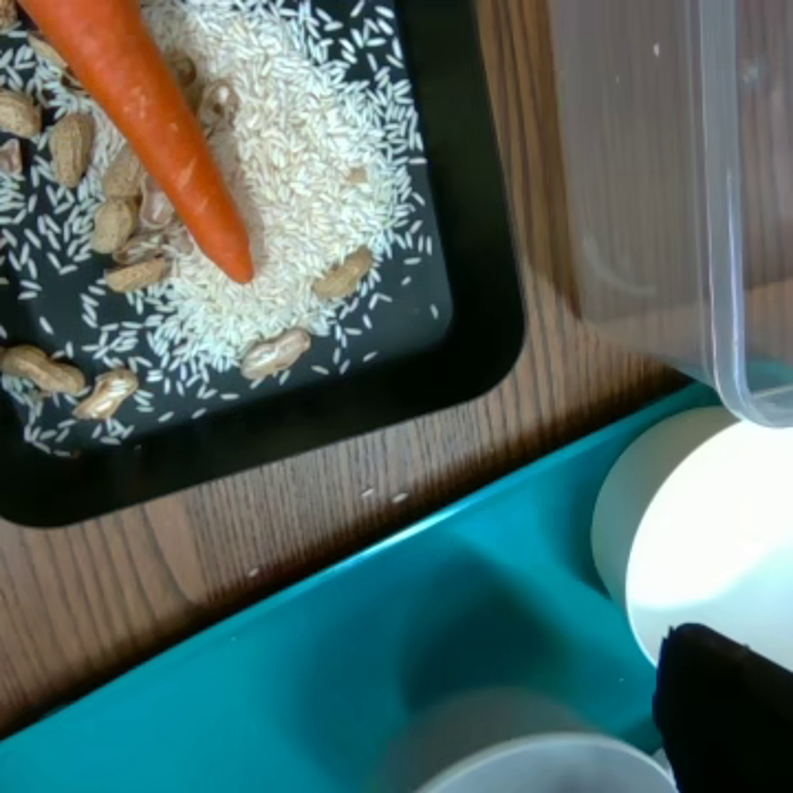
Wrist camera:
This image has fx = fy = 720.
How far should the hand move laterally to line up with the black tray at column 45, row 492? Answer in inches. Left: 3.6 in.
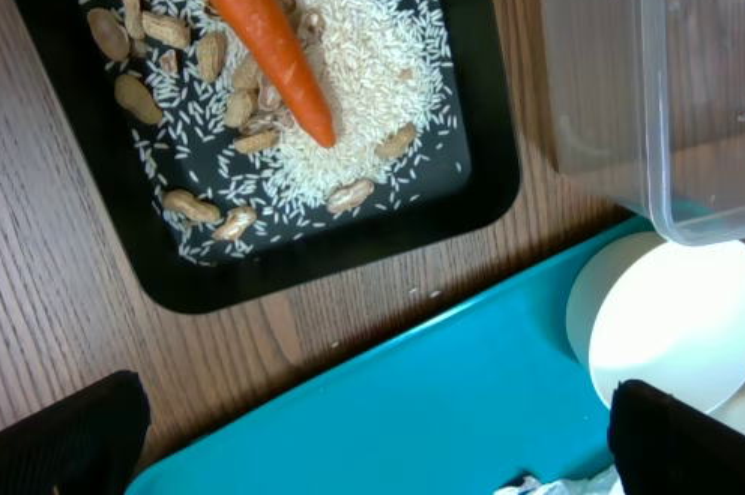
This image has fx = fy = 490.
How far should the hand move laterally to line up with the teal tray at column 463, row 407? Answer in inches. Right: 2.1 in.
